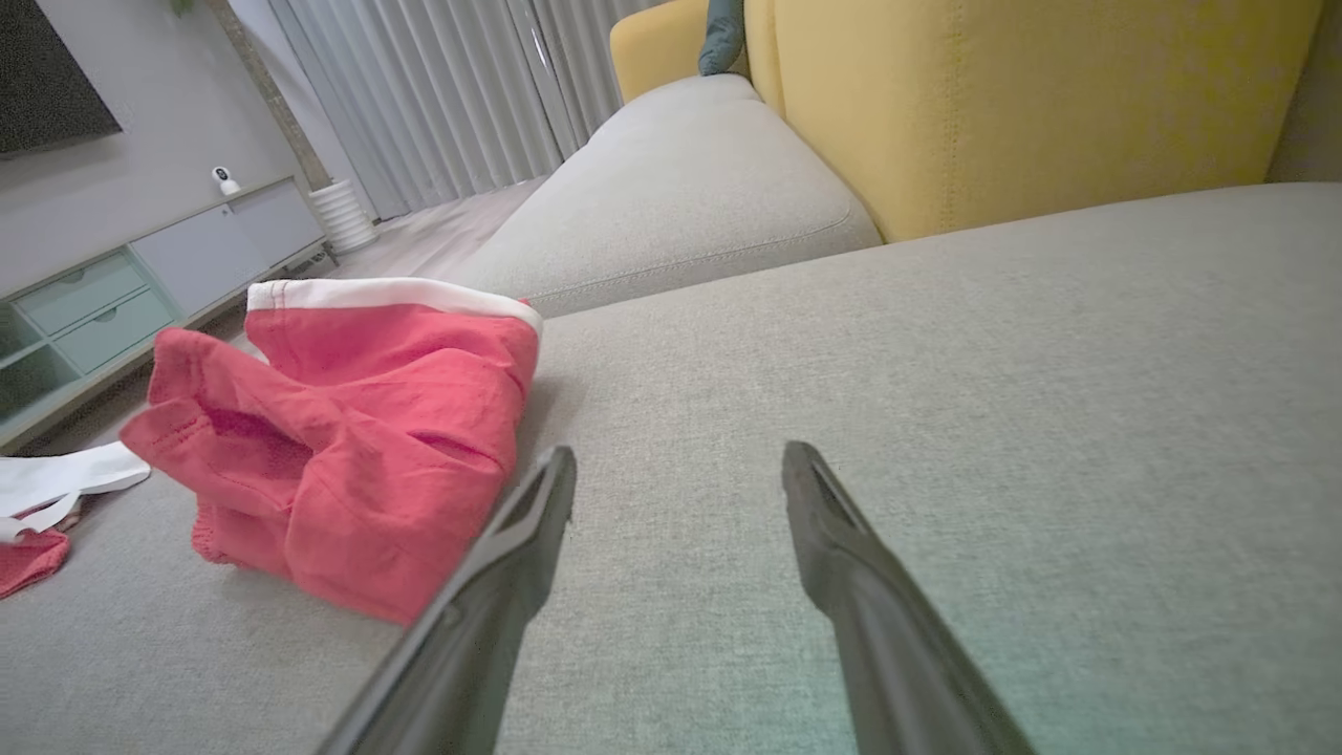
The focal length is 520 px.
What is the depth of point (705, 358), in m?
0.276
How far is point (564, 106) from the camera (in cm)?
333.5
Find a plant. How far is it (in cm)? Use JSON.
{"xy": [315, 171], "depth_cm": 302.7}
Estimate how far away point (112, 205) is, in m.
2.025
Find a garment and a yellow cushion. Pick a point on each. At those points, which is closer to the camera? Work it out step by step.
Garment: pixel (338, 447), depth ≈ 18.4 cm
Yellow cushion: pixel (994, 111), depth ≈ 41.0 cm
Comparison: 18.4 < 41.0
Closer: garment
